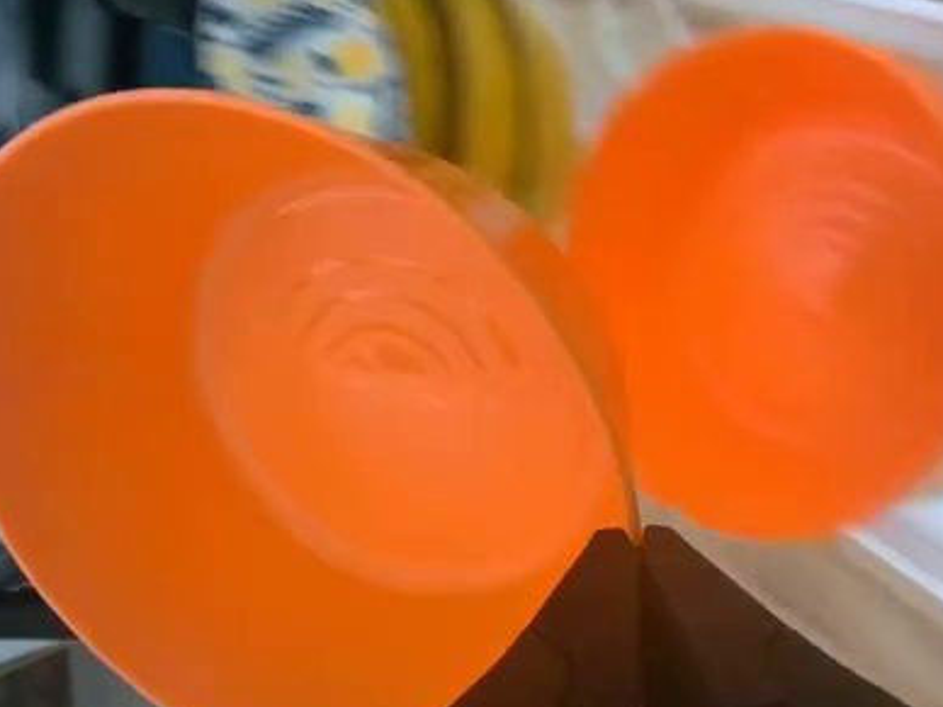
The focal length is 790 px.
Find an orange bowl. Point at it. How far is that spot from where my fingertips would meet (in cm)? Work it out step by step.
Where the fingertips would meet: pixel (633, 562), depth ≈ 10.9 cm
Orange bowl: pixel (793, 249), depth ≈ 20.4 cm
Ahead = object depth - fingertip depth = 20.4 - 10.9 = 9.5 cm
Right of the fingertips ≈ 5.1 cm
Down from the fingertips ≈ -6.5 cm
Distance = √(ahead² + right² + down²) = √(9.5² + 5.1² + (-6.5)²) = 12.6 cm
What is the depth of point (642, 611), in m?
0.085
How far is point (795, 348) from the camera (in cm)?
21.0
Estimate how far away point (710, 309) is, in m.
0.222
